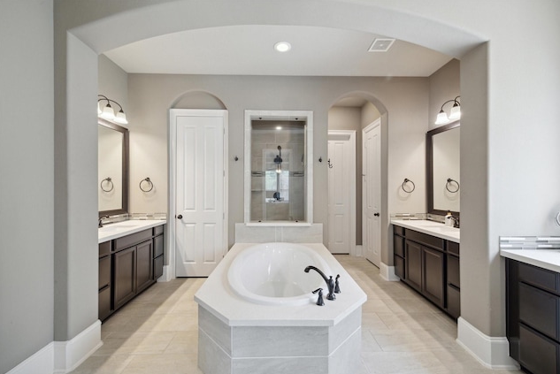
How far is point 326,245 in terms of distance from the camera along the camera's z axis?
350 cm

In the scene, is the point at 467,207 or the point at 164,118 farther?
the point at 164,118

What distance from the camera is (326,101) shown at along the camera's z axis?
136 inches

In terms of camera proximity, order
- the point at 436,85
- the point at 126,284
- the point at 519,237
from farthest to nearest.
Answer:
the point at 436,85 > the point at 126,284 > the point at 519,237

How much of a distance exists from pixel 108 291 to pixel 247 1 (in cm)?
270

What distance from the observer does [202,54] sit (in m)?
2.91

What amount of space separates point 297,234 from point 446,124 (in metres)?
2.32

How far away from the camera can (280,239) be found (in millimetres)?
3357

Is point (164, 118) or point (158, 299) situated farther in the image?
point (164, 118)

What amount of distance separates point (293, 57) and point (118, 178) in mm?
2658

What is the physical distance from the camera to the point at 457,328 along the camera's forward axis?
2152 mm

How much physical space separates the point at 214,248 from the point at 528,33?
3738 millimetres

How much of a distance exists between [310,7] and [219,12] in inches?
25.0

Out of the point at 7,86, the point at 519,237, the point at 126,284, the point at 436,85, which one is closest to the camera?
the point at 7,86

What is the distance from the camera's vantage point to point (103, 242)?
227 cm

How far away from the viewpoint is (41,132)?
1.67m

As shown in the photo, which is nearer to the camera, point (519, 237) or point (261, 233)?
point (519, 237)

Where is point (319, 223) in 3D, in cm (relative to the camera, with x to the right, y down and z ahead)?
(54, 49, 342)

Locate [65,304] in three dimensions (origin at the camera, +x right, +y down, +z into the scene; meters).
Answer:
(-1.49, 0.81, 1.74)

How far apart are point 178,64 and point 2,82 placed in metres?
1.97

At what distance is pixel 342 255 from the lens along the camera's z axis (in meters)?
4.70

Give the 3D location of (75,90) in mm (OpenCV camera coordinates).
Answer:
(-1479, -696, 1825)

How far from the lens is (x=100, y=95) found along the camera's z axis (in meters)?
2.88
